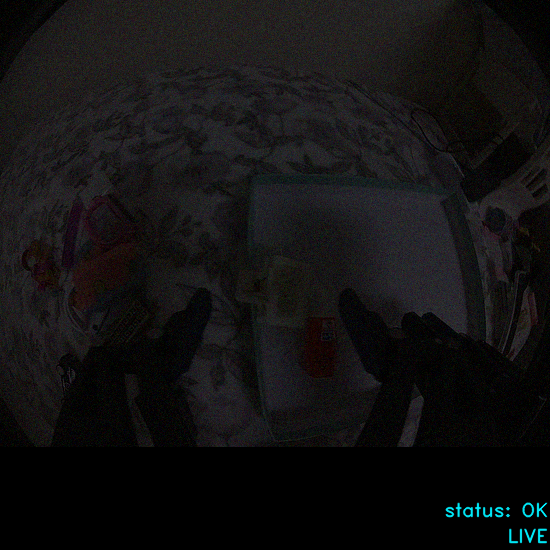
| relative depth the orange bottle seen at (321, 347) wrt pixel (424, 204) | -9.0 cm |
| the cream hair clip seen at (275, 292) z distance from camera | 14.4 cm |
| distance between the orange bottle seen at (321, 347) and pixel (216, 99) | 34.0 cm |
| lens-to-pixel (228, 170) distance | 21.6 cm |
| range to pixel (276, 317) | 13.7 cm |
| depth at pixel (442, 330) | 12.3 cm |
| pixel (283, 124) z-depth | 25.1 cm |
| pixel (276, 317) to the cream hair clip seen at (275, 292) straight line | 1.8 cm |
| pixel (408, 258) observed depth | 20.1 cm |
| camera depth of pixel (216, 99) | 26.2 cm |
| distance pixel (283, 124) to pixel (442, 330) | 29.1 cm |
